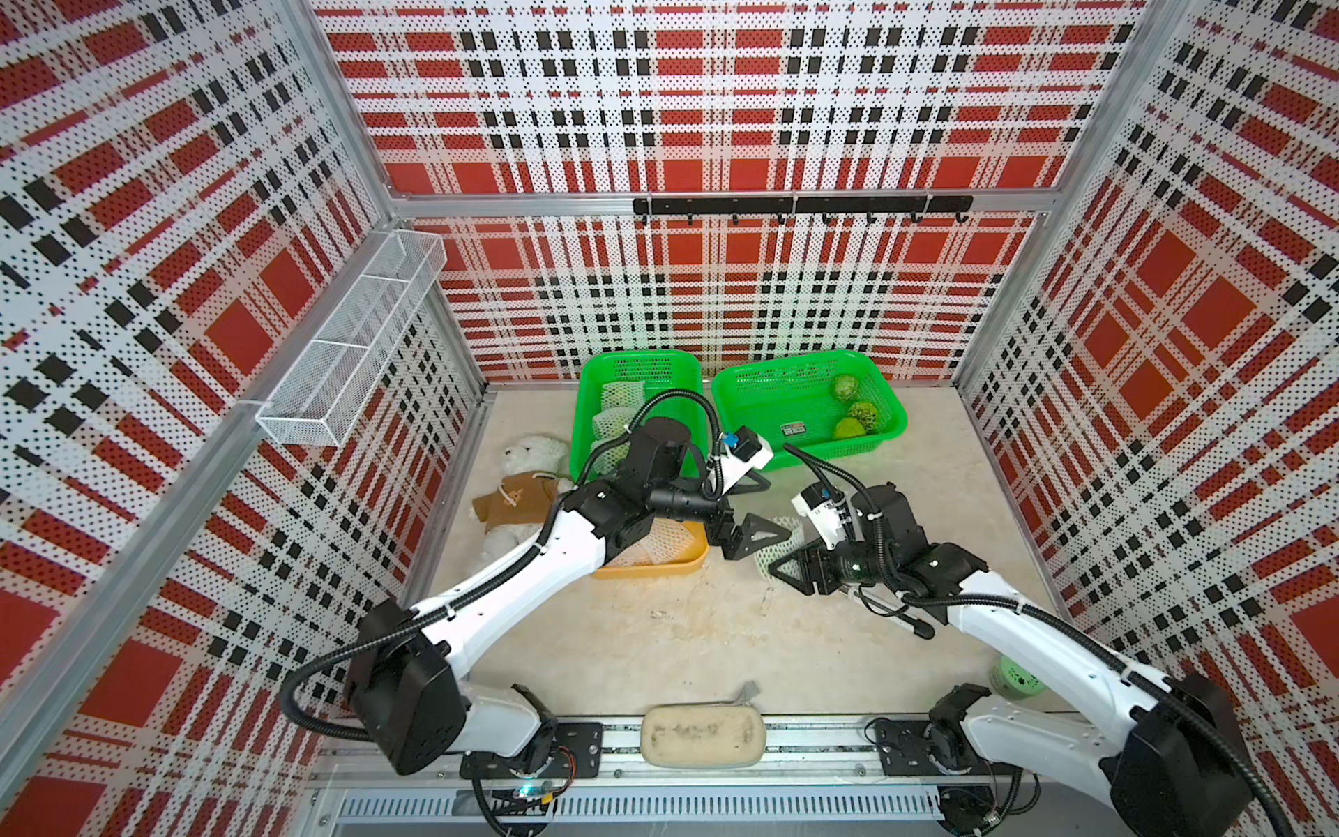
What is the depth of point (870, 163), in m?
0.881
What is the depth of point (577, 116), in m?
0.818
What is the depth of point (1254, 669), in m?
0.619
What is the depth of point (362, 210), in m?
0.869
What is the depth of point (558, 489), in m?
0.934
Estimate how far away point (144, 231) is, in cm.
52.4
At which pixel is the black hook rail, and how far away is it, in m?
(780, 206), 0.900 m
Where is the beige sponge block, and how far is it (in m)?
(683, 736), 0.722 m
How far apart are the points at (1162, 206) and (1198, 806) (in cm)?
75.8
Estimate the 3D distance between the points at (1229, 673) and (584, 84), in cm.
120.4
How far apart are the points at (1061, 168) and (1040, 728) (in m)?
0.887
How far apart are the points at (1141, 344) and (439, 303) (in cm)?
125.3
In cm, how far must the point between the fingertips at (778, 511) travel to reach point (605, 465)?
24.2
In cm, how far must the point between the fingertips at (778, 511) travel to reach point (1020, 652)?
30.2
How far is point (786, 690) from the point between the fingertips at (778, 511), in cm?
32.2
